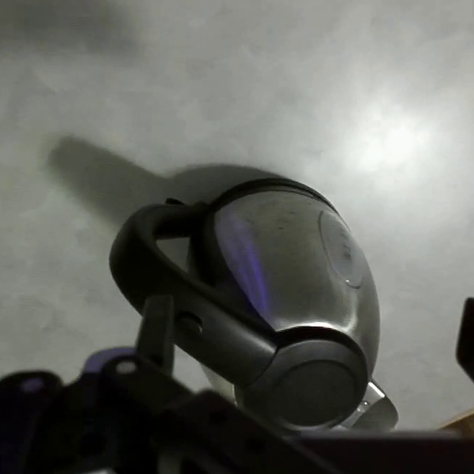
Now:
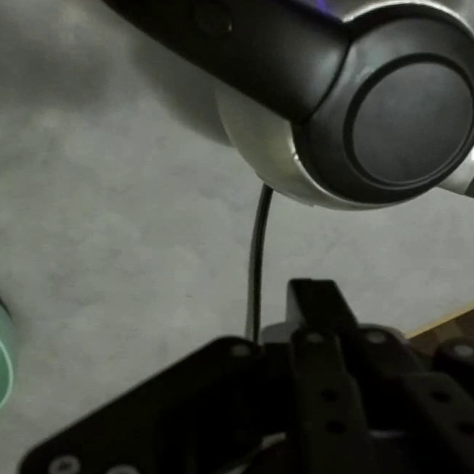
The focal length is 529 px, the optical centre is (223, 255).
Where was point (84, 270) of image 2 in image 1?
hidden
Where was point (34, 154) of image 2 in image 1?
[38, 321]
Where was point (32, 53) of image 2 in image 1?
[42, 249]
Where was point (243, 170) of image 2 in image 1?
hidden
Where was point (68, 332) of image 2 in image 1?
hidden
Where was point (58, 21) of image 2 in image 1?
[65, 227]
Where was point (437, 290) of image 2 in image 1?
hidden
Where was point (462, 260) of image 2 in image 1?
hidden
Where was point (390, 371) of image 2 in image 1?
on the gripper
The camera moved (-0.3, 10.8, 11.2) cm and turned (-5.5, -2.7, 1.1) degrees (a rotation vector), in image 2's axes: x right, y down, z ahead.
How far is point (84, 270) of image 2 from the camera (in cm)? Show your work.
Match in image 1: hidden, so can't triangulate
Depth ≈ 51.3 cm
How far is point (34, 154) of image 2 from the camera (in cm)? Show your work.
Match in image 1: (38, 321)
Lens distortion: small
Corrected for the turn = (38, 321) rotated by (5.5, 2.7, -1.1) degrees = (68, 272)
Shift in y = 272 - 154 = 118 px
Pixels from centre = 272 - 255 = 17 px
Depth = (focal length × move down - pixels from centre × move ahead) / shift = (529 × 10.8 - 17 × 11.2) / 118 = (5713.2 - 190.4) / 118 = 5522.8 / 118 = 46.8 cm
